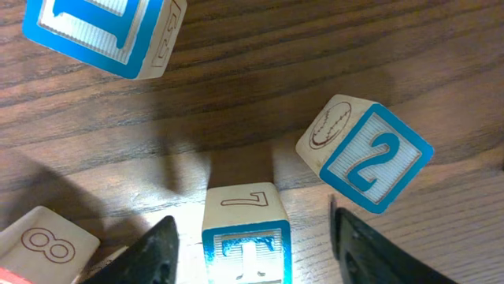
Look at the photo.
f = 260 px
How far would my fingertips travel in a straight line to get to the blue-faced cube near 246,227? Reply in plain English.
The blue-faced cube near 246,227 sits 1 centimeter from the gripper's fingertips.

